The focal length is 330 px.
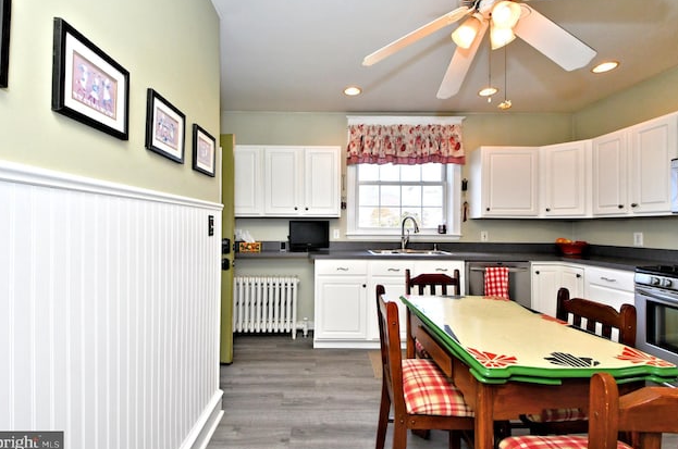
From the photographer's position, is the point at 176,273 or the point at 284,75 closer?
the point at 176,273

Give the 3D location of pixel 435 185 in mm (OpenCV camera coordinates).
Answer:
(1195, -484, 4100)

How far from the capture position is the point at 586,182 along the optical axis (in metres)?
3.44

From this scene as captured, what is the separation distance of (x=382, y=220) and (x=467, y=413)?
2.83 m

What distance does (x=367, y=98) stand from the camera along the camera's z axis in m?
3.51

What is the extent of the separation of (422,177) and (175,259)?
10.6 feet

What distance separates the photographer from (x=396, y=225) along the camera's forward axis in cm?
403

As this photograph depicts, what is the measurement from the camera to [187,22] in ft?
5.56

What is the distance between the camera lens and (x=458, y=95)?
344 cm

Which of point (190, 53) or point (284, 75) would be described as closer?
point (190, 53)

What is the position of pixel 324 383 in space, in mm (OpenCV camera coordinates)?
(-109, 1232, 2572)

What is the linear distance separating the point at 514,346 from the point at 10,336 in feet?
4.70

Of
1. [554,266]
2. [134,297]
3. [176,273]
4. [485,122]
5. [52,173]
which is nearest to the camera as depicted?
[52,173]

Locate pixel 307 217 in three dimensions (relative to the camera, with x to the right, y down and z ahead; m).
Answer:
(-0.37, -0.08, 3.91)

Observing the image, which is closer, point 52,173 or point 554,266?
point 52,173

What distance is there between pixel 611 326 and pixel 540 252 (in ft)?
9.12

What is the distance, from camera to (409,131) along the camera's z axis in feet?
12.6

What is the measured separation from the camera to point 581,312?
1590 mm

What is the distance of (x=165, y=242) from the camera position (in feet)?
4.63

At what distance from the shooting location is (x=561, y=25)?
2287 millimetres

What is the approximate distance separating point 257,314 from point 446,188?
2677mm

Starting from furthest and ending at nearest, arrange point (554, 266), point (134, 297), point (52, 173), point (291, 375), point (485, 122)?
point (485, 122), point (554, 266), point (291, 375), point (134, 297), point (52, 173)

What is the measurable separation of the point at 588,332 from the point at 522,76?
8.15 feet
